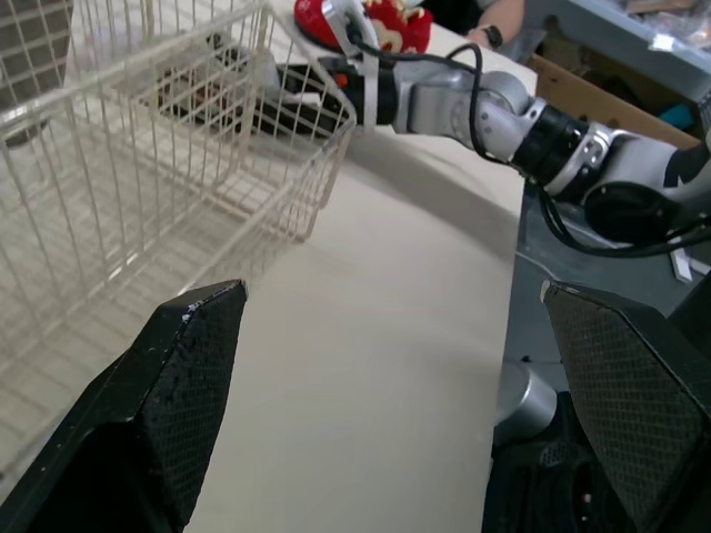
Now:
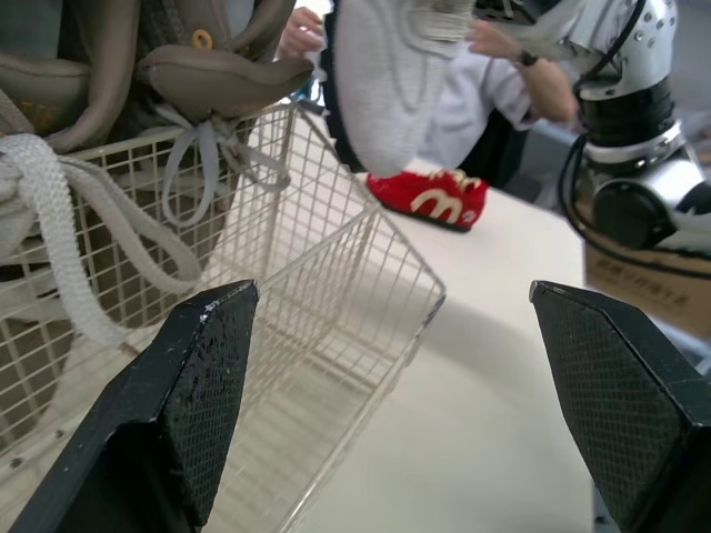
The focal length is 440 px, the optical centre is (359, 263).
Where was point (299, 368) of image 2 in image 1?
[197, 209]
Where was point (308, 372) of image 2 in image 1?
[207, 214]
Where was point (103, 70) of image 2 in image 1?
out of view
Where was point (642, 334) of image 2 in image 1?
on the gripper
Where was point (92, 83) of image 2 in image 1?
out of view
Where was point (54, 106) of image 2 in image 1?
out of view
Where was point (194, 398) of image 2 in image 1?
on the gripper
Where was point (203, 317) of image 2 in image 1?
on the gripper
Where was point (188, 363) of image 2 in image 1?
on the gripper
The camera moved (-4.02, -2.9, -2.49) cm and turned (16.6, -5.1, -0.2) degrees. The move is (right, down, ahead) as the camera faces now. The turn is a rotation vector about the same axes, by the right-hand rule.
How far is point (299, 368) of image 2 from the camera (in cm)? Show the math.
Match in image 1: (197, 209)
Lens distortion: small
With the camera's turn undone = (197, 209) rotated by (-16.6, 5.1, 0.2) degrees = (239, 337)
Parallax in x = 239 - 299 = -60 px
Pixels from centre = 239 - 359 = -120 px
Depth = (focal length * move right - pixels from centre * move ahead) / parallax = (440 * (-4.02) - (-120) * (-2.49)) / (-60) = (-1768.8 - 298.8) / (-60) = -2067.6 / (-60) = 34.5 cm
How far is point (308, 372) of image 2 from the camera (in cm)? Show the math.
Match in image 1: (207, 214)
Lens distortion: small
With the camera's turn undone = (207, 214) rotated by (-16.6, 5.1, 0.2) degrees = (249, 342)
Parallax in x = 249 - 308 = -59 px
Pixels from centre = 249 - 359 = -110 px
Depth = (focal length * move right - pixels from centre * move ahead) / parallax = (440 * (-4.02) - (-110) * (-2.49)) / (-59) = (-1768.8 - 273.9) / (-59) = -2042.7 / (-59) = 34.6 cm
